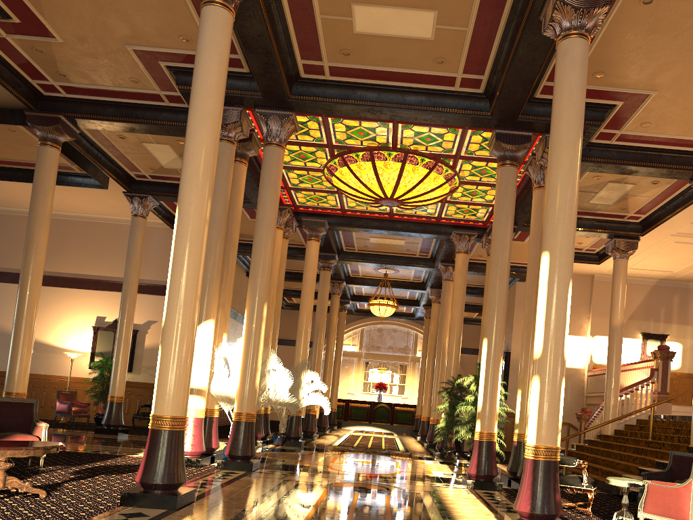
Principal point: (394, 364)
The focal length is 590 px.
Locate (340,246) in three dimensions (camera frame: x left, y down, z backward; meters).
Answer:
(1.72, -3.77, -18.81)

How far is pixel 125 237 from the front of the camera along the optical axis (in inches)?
711

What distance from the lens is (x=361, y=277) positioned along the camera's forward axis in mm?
23194

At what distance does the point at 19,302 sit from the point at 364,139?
6797 millimetres

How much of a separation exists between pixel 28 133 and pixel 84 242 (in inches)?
250

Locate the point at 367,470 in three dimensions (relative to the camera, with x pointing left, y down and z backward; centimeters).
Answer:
(44, 193, -1073)

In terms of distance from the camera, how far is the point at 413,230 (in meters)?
15.8

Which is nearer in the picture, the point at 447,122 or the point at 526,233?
the point at 447,122

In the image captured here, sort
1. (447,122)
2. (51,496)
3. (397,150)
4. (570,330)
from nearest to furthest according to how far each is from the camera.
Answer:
(51,496), (447,122), (397,150), (570,330)

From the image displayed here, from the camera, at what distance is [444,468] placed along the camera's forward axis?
40.8ft

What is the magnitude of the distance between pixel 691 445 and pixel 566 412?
386 inches

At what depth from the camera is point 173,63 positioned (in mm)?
9083

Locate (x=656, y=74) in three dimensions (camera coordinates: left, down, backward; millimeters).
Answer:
(-3699, -4137, -8375)

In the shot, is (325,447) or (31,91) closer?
(31,91)

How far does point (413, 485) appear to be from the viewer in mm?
9185

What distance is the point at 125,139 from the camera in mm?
12019

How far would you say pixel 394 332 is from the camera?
31562 mm

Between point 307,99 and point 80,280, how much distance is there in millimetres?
11978

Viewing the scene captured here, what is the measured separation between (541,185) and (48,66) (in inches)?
334

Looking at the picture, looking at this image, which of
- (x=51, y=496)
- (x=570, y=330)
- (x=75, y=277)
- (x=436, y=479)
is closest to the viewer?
(x=51, y=496)

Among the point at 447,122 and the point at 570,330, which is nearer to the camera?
the point at 447,122

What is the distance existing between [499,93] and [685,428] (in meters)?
7.51

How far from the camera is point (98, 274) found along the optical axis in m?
18.0
